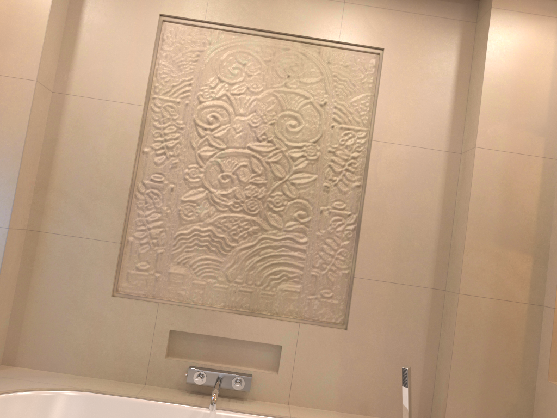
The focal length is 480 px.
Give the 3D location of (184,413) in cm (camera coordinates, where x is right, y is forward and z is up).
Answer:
(-39, 197, -84)

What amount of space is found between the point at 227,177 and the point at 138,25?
2.71 ft

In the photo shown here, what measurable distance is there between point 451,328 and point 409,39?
1.34m

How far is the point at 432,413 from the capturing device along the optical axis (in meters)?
2.15

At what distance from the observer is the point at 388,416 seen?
215 cm

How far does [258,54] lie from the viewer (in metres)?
2.29

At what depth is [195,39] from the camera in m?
2.29

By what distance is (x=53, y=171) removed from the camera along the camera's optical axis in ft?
7.20

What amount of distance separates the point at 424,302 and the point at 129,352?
1.35m

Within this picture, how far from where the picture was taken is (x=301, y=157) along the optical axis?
2257mm

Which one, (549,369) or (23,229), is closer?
(549,369)

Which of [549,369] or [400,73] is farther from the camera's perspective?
[400,73]

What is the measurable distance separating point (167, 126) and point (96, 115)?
32cm

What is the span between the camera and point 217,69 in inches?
89.8

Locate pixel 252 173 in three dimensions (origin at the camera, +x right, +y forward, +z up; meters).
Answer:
(-0.12, 2.25, 0.16)

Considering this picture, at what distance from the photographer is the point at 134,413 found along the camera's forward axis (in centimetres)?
195

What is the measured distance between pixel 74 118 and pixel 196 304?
1020 millimetres

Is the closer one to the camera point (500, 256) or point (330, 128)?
point (500, 256)

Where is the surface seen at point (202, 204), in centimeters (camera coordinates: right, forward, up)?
(-35, 223, 2)

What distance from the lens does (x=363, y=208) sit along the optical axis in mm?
2224

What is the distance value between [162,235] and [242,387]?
76cm
